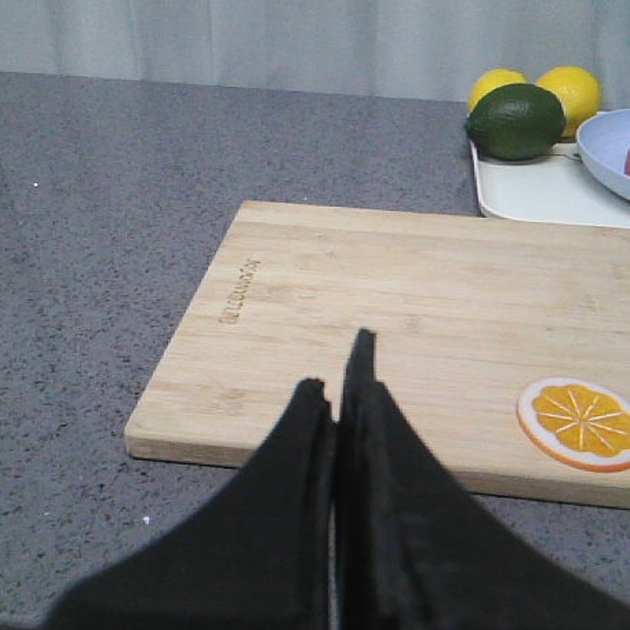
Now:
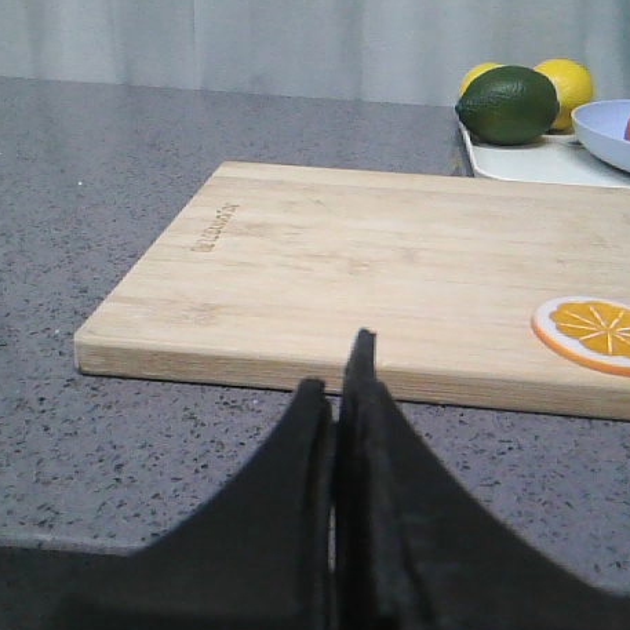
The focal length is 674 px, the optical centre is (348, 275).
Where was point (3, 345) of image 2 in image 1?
[64, 425]
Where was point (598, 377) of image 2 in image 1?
[569, 471]
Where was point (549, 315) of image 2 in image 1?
[532, 401]
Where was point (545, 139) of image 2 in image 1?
[552, 151]
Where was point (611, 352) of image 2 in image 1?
[581, 446]
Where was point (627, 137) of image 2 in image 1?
[627, 170]
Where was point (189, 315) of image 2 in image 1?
[220, 402]
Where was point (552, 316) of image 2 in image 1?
[534, 403]
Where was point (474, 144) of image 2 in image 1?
[483, 160]
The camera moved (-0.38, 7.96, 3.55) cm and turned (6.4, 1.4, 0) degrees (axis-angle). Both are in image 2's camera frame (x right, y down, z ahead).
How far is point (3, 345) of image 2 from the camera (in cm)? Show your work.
Same point in image 1: (64, 425)
Lens distortion: small
With the camera's turn undone = (64, 425) rotated by (-6.4, -1.4, 0) degrees = (35, 509)
Shift in y = 509 − 345 = 164 px
Pixels from centre = 509 − 275 = 234 px
Depth = (focal length × move down − pixels from centre × move ahead) / shift = (674 × 7.96 − 234 × 3.55) / 164 = (5365.04 − 830.7) / 164 = 4534.34 / 164 = 27.6 cm
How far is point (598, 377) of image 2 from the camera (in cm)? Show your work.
Same point in image 1: (569, 471)
Lens distortion: small
With the camera's turn undone = (569, 471) rotated by (-6.4, -1.4, 0) degrees = (559, 554)
Shift in y = 554 − 377 = 177 px
Pixels from centre = 554 − 275 = 279 px
Depth = (focal length × move down − pixels from centre × move ahead) / shift = (674 × 7.96 − 279 × 3.55) / 177 = (5365.04 − 990.45) / 177 = 4374.59 / 177 = 24.7 cm
